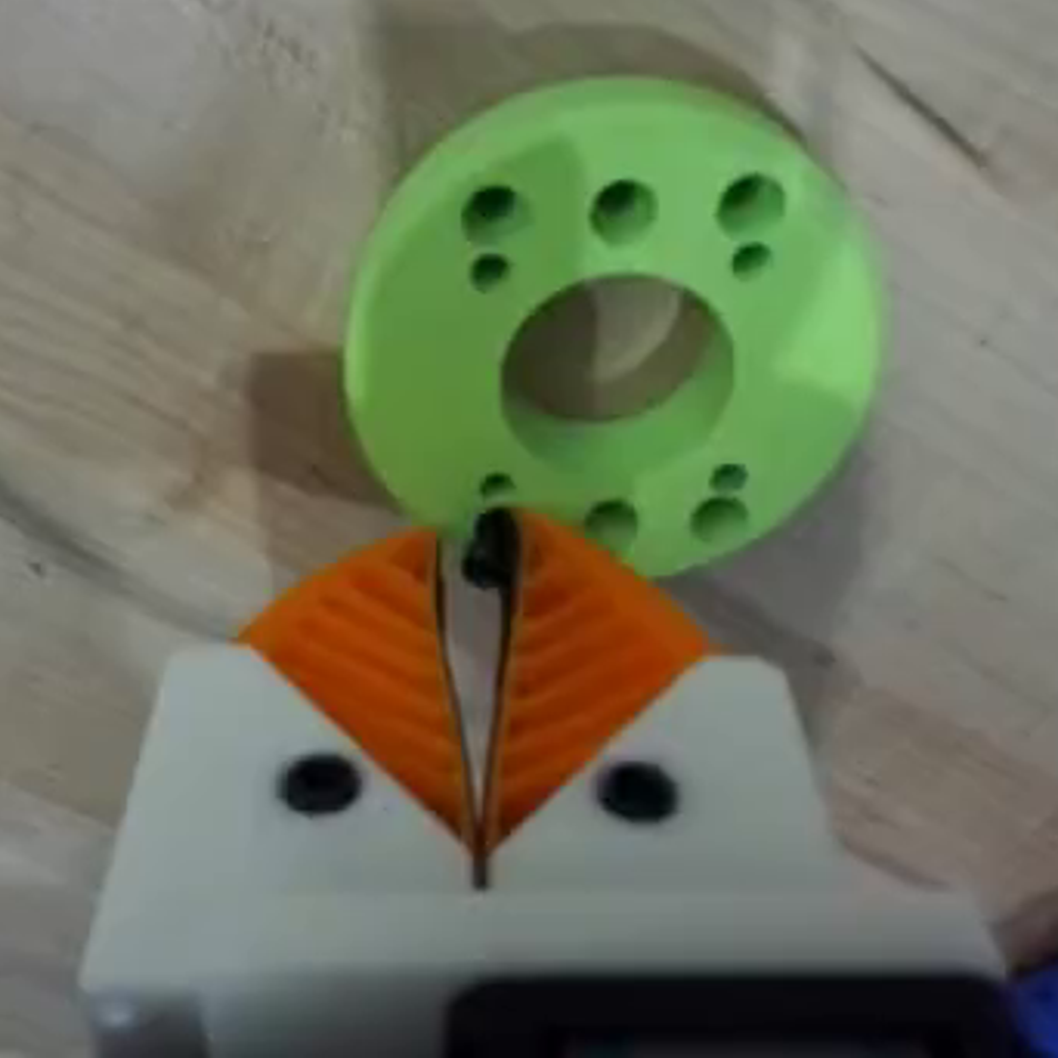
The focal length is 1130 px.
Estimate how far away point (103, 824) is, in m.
0.27
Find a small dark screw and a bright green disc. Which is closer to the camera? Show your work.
Small dark screw: pixel (323, 778), depth: about 14.3 cm
Bright green disc: pixel (617, 177), depth: about 16.6 cm
Comparison: 14.3 < 16.6
Closer: small dark screw
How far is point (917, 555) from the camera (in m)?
0.23
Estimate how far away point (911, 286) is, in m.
0.20
